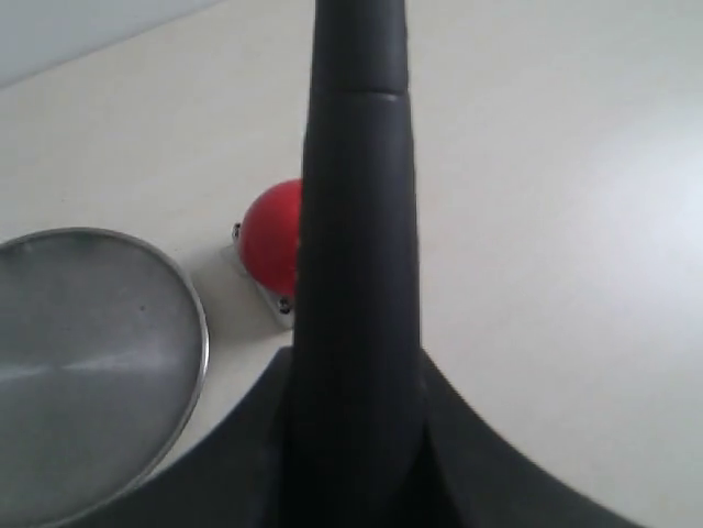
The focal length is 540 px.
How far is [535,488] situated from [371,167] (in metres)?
0.048

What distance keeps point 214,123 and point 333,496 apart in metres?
0.457

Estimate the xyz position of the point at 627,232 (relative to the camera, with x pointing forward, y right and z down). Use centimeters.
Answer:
(45.3, 23.1, -0.6)

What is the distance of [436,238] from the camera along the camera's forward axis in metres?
0.440

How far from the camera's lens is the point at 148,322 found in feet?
1.261

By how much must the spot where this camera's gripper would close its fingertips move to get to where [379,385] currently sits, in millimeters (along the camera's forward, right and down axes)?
(-43, 3, -11)

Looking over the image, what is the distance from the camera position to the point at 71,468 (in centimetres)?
33.4

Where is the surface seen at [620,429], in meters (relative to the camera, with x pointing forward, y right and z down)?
(0.371, 0.184, 0.129)

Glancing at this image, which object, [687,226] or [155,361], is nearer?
[155,361]

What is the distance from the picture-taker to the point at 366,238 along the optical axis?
0.262 feet

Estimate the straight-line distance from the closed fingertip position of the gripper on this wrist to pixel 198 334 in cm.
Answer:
27.7

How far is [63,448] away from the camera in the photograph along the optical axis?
1.119ft

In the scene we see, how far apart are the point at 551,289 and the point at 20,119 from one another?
467mm

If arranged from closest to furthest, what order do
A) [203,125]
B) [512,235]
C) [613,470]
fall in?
[613,470] < [512,235] < [203,125]

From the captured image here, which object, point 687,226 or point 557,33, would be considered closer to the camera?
point 687,226

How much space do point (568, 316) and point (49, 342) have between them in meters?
0.373

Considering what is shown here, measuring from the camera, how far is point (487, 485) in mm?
68

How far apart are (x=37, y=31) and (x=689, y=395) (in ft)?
1.942

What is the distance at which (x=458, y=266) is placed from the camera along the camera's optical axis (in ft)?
1.403

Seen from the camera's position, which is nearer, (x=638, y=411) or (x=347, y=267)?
(x=347, y=267)

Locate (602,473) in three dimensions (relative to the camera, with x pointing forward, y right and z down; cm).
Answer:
(35.7, 16.5, 15.2)

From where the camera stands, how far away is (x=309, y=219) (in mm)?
84

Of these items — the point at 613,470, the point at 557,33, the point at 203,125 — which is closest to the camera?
the point at 613,470

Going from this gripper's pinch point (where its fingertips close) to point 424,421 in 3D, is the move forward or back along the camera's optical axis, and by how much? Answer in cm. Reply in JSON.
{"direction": "back", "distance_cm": 3.8}

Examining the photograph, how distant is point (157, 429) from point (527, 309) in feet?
0.899

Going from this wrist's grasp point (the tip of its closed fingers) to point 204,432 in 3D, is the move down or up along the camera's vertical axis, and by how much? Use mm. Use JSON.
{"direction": "down", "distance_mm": 93}

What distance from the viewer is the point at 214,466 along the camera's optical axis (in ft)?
0.227
